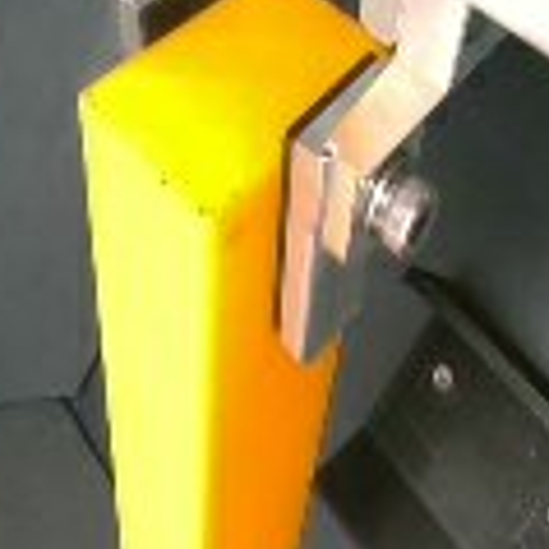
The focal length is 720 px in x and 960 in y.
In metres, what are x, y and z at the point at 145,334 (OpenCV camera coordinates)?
(-0.025, 0.009, 0.137)

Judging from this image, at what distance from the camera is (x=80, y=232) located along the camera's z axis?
18.84 inches

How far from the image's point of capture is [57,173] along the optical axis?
0.466 metres

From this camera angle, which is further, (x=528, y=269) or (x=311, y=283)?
(x=528, y=269)

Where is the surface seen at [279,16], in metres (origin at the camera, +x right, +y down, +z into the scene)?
(0.001, -0.036, 0.139)

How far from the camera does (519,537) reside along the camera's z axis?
1.182ft

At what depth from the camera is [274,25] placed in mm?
137

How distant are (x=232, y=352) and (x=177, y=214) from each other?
0.027 m

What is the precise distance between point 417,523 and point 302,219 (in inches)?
11.38

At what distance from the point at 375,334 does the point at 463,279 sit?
52mm

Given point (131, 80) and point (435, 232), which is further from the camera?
point (435, 232)

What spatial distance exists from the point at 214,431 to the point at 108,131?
4.8cm

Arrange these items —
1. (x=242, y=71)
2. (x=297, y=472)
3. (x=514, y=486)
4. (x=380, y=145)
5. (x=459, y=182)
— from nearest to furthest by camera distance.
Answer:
(x=380, y=145), (x=242, y=71), (x=297, y=472), (x=514, y=486), (x=459, y=182)

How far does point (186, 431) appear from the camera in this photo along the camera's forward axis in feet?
0.461

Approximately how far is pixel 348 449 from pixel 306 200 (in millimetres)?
293

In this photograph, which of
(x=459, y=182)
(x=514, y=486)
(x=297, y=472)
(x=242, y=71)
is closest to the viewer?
(x=242, y=71)

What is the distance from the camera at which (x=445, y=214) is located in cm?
39.8

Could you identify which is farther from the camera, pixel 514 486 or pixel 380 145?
pixel 514 486

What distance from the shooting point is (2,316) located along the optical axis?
1.609ft

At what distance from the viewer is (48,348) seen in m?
0.500

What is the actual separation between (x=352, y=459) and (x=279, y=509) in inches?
8.03

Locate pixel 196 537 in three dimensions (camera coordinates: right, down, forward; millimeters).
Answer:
(-18, 45, 161)

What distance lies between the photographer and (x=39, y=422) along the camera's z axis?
51.2 cm
